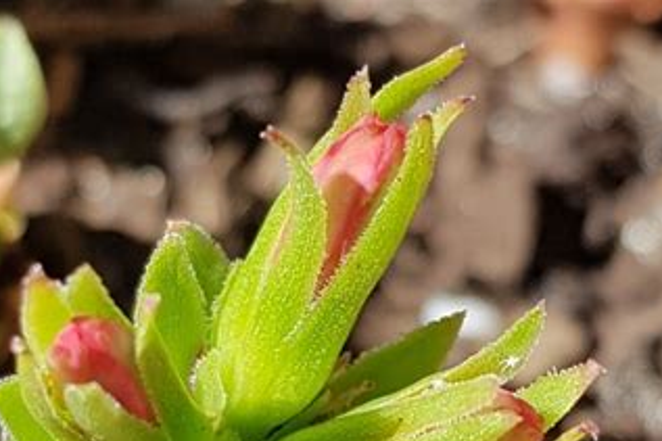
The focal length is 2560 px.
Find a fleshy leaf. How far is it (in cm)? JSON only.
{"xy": [270, 302], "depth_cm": 17.4}
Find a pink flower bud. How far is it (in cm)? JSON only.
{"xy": [356, 182], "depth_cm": 17.0}
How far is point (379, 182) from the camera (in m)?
0.170
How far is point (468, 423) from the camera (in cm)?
16.4
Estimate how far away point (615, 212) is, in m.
0.276
